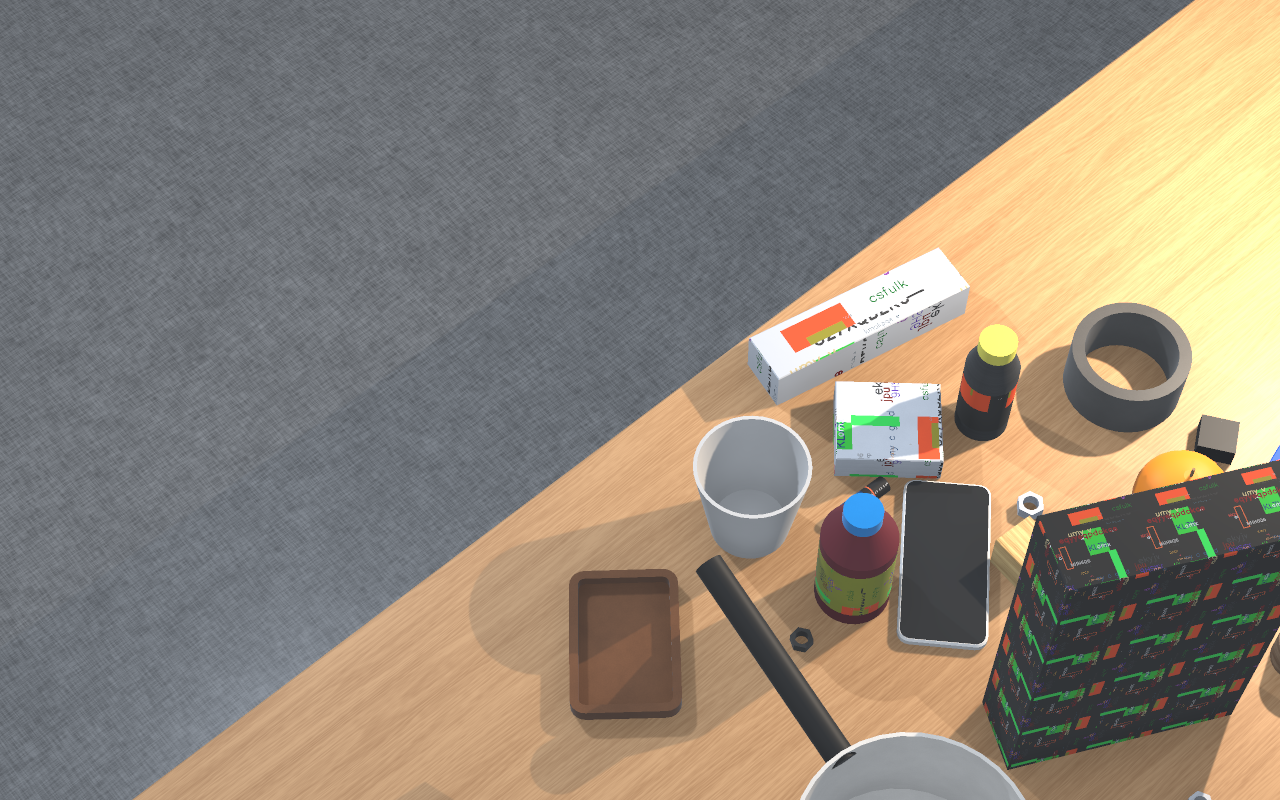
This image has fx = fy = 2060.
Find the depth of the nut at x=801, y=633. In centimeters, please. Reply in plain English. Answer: It's about 159 cm away.
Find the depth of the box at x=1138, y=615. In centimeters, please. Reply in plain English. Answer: It's about 134 cm away.
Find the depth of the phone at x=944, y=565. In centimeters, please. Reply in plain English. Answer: It's about 161 cm away.
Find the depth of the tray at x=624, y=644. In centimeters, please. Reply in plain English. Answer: It's about 159 cm away.
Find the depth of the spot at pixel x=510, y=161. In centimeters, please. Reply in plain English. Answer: It's about 302 cm away.
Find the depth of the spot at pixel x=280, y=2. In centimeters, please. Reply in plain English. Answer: It's about 320 cm away.
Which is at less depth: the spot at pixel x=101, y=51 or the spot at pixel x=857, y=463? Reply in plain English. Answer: The spot at pixel x=857, y=463 sits closer.
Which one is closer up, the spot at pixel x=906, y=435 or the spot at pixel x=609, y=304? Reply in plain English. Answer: The closer one is the spot at pixel x=906, y=435.
